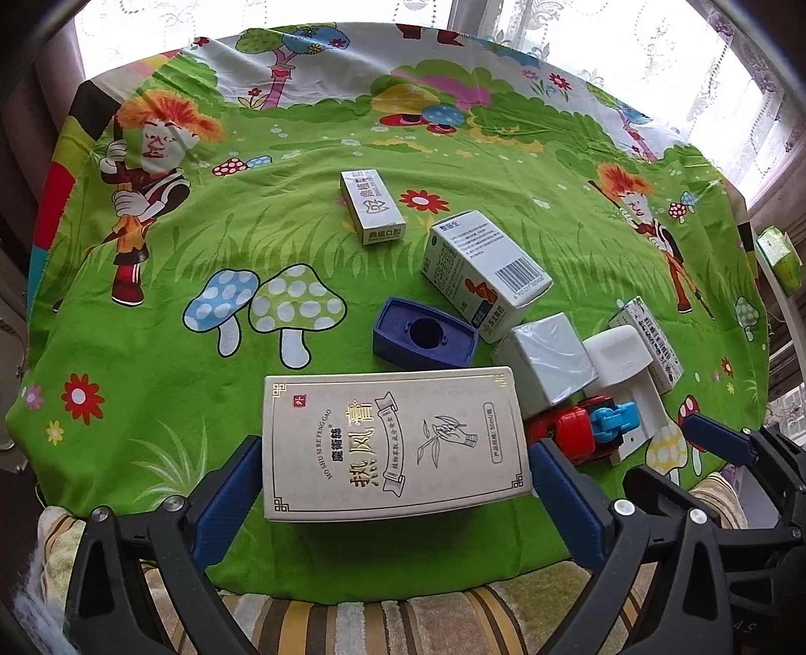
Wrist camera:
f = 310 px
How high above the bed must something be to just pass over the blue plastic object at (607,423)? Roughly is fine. approx. 0.04 m
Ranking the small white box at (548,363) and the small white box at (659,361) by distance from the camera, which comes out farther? the small white box at (659,361)
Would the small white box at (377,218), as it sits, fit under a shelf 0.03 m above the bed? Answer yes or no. yes
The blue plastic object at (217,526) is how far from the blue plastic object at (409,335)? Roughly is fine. approx. 0.12 m
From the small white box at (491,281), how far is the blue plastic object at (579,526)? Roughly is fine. approx. 0.12 m
